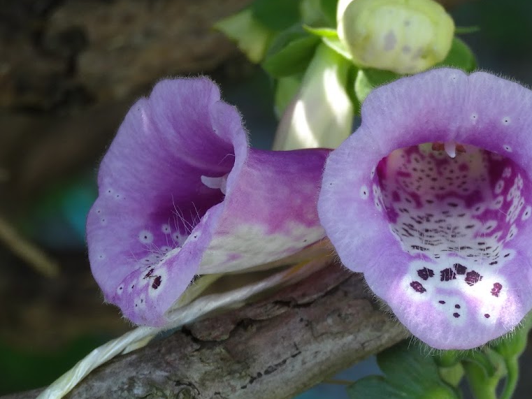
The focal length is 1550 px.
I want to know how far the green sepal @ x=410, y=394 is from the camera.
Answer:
about 20.7 cm
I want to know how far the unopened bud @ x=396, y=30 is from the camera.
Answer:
about 20.9 cm
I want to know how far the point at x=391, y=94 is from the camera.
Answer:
about 19.4 cm
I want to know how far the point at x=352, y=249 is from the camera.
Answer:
about 19.3 cm
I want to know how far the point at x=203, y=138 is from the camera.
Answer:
about 21.6 cm
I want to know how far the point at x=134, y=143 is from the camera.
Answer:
about 21.5 cm
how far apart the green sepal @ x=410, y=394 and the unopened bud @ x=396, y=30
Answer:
about 4.9 cm
